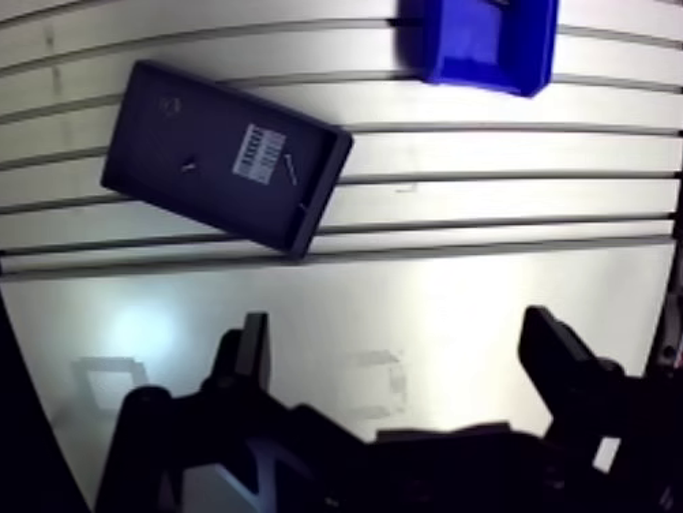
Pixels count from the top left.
If I'm looking through this camera, how far away is pixel (228,33) (meters)? Number only.

0.443

Let me know the depth of the slim pale pin at pixel (291,169). Use meters. Number only.

0.483

Compute the depth of the white printed label at pixel (259,148) in camera coordinates. Use meters. Number only.

0.477

i need the depth for pixel (558,134)
Use meters. Number only.

0.491

Camera distance of pixel (411,298) (meters)? Number only.

0.543

What is the true 3D distance from pixel (411,298) to pixel (194,239) (meters)? Number only.

0.231

distance from camera to pixel (642,90) (meters)? Number only.

0.475

What's the distance from my viewpoint to pixel (571,223) (meters)? Number only.

0.532

